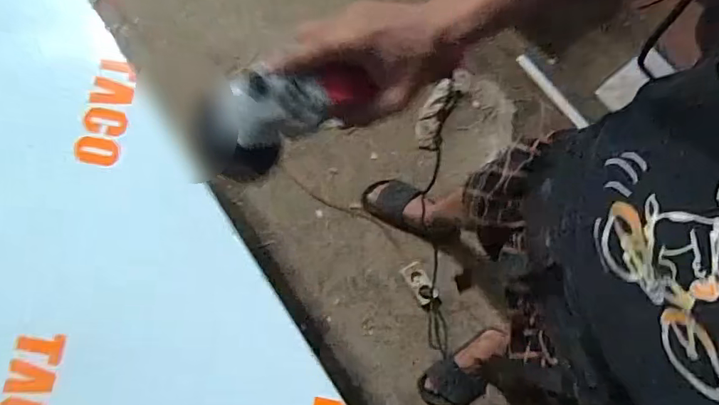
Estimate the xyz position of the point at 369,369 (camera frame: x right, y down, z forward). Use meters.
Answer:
(0.025, 0.444, 1.290)

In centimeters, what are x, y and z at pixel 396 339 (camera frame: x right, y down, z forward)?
(10.1, 36.9, 131.5)

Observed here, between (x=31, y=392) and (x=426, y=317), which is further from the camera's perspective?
(x=426, y=317)

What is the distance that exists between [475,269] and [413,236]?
0.618 ft

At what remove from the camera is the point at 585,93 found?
1.432 m

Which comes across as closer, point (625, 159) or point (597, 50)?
point (625, 159)

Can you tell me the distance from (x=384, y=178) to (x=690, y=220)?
1.100m

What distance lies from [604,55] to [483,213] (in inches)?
39.46

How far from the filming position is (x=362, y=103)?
0.425m

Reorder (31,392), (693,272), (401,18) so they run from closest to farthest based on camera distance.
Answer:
(693,272) → (31,392) → (401,18)

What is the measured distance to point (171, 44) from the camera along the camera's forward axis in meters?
1.437

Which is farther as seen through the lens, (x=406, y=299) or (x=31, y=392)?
(x=406, y=299)

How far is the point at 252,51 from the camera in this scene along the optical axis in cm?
155.2

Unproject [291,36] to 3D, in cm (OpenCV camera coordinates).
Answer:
(-22.8, -55.5, 163.0)

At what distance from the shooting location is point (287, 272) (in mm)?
1332

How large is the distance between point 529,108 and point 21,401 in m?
1.363

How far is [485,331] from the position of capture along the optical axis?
130.5cm

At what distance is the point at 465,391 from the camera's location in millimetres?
1292

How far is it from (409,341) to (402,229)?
12.03 inches

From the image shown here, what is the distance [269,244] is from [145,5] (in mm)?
849

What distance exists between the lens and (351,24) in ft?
5.568

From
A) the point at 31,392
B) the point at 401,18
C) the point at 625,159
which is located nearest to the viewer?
the point at 625,159

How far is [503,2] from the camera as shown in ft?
1.347
